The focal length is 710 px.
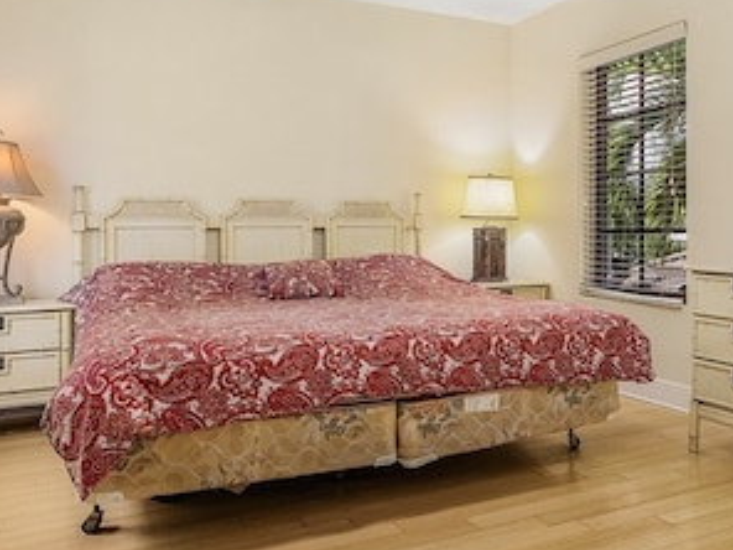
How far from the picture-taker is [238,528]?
267 cm

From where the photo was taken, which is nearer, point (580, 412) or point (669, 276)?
point (580, 412)

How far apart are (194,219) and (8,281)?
106cm

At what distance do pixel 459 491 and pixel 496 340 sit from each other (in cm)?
64

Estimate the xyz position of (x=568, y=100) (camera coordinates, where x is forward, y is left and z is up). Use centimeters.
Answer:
(492, -146, 125)

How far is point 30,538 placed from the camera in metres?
2.67

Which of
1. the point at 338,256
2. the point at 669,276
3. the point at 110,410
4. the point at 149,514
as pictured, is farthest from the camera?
the point at 338,256

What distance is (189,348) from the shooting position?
2564mm

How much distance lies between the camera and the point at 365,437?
9.09ft

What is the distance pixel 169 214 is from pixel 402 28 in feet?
6.98

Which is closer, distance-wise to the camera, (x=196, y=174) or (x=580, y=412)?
(x=580, y=412)

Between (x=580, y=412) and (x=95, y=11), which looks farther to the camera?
(x=95, y=11)

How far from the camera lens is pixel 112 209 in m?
4.59

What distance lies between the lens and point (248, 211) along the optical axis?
483 centimetres

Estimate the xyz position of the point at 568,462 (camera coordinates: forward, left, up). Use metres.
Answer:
(3.21, -0.94, -0.86)

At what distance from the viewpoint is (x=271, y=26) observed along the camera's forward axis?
4.89 meters

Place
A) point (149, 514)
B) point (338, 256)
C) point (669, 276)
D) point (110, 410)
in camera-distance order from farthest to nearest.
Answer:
point (338, 256)
point (669, 276)
point (149, 514)
point (110, 410)

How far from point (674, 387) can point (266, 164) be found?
2979mm

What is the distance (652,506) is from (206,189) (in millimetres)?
3335

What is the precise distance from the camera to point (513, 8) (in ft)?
16.8

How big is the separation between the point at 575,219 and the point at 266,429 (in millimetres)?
3043

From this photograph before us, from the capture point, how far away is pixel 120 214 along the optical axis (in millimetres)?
4576

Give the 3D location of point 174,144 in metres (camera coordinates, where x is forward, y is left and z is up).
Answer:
(4.71, 1.18, 0.83)
